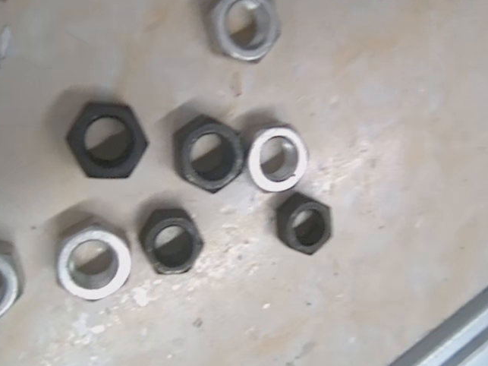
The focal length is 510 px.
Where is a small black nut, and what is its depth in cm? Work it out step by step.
Position in the image: (301, 210)
Opposite edges: (277, 212), (330, 235)
Apparent span = √((330 − 277)² + (235 − 212)²) = 58 px
Actual span ≈ 2.4 cm
Depth = focal length × actual span ÷ apparent span = 510 × 2.4 ÷ 58 = 21.1 cm
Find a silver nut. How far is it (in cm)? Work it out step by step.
Position in the image: (246, 1)
Opposite edges: (209, 24), (279, 24)
Apparent span = 279 − 209 = 70 px
Actual span ≈ 2.5 cm
Depth = focal length × actual span ÷ apparent span = 510 × 2.5 ÷ 70 = 18.2 cm
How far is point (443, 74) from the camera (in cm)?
22.6
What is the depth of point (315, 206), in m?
0.20
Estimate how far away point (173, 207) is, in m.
0.19
